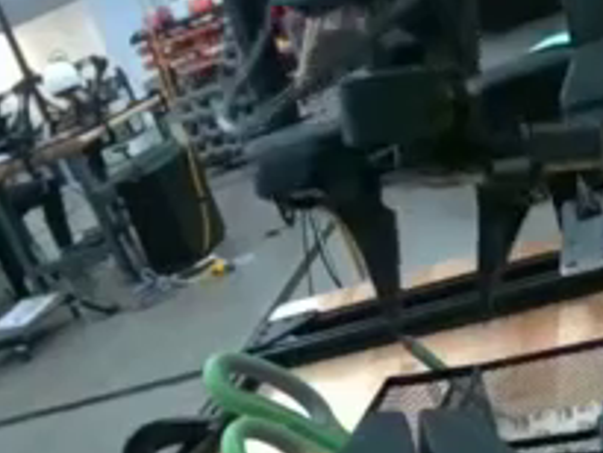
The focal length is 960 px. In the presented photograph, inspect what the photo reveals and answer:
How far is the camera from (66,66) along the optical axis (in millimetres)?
4914

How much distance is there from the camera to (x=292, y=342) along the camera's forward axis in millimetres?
769

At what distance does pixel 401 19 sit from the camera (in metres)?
0.445

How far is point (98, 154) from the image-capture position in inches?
171.64

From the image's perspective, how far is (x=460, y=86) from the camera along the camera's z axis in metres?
0.464

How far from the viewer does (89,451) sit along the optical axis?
2714mm

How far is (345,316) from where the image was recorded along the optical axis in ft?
2.565

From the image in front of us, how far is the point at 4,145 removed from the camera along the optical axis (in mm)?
4241

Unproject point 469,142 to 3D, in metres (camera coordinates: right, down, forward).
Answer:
(0.083, -0.041, 0.475)

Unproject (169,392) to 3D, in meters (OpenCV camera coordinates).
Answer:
(-0.395, 0.500, 2.844)

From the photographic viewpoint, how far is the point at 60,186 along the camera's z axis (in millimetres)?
4512

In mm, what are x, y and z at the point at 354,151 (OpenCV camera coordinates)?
(26, -36, 466)

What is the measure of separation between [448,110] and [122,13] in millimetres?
4730
